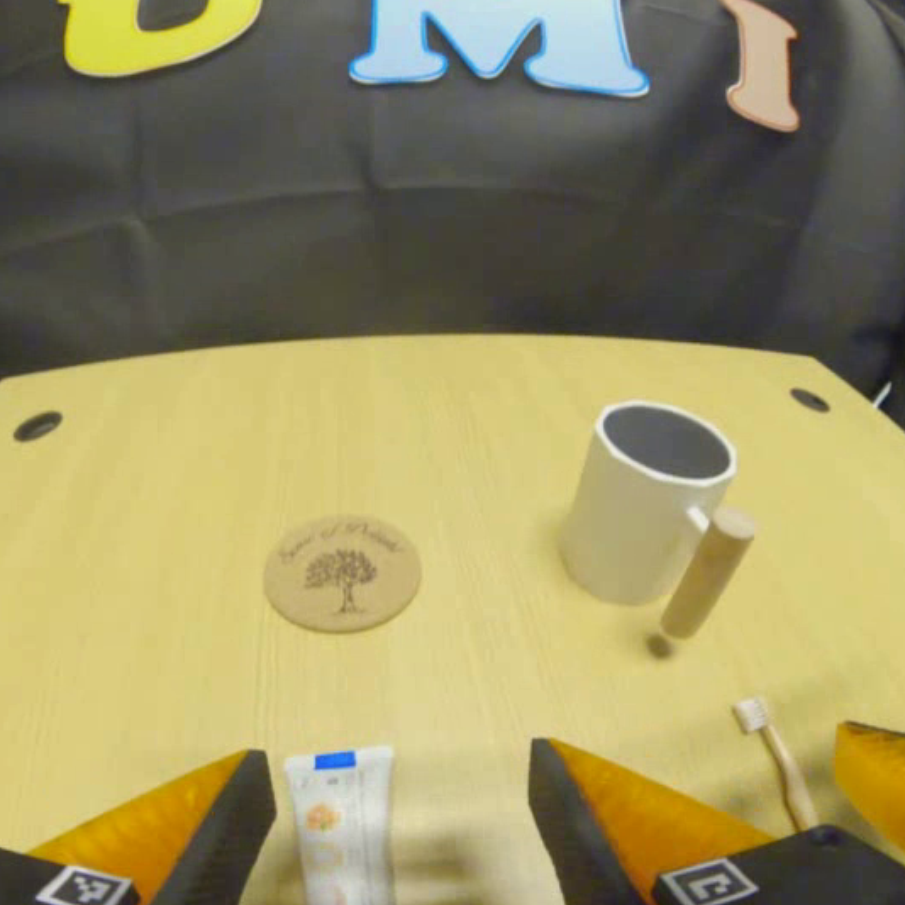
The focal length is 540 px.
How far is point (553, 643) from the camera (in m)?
0.292
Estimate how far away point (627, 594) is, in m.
0.308
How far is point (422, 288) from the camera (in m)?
0.719
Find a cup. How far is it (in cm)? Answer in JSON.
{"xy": [653, 536], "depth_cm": 27.3}
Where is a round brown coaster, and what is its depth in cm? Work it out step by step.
Position in the image: (344, 570)
Edges: (265, 573), (421, 573)
Apparent size = 421 - 265 = 156 px
Real size ≈ 9.6 cm
Depth = focal length × real size / apparent size = 540 × 9.6 / 156 = 33.2 cm
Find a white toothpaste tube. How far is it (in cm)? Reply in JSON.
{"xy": [338, 782], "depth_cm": 21.3}
